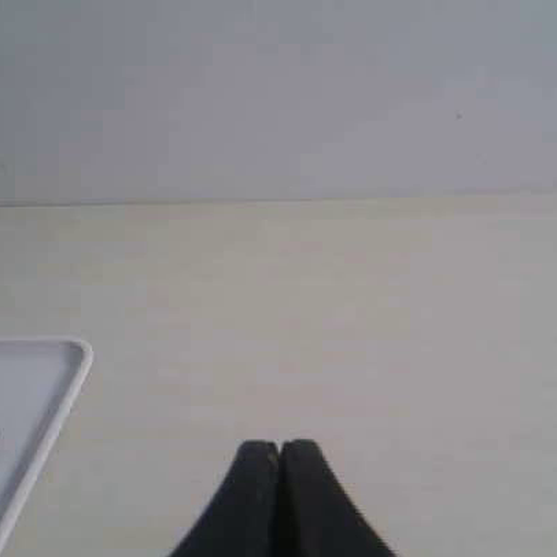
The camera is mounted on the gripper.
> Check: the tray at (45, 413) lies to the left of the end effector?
Yes
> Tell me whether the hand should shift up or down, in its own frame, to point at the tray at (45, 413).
down
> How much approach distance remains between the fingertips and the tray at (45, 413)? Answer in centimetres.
27.7
